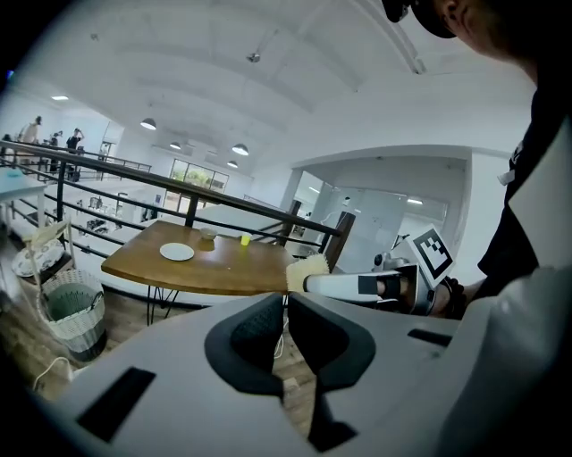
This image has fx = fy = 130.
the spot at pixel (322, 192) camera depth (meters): 4.5
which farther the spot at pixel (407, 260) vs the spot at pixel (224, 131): spot at pixel (224, 131)
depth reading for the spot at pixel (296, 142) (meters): 3.3
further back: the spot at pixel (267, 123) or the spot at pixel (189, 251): spot at pixel (267, 123)
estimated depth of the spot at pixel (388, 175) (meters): 2.6
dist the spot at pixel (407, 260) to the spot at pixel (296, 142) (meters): 4.0
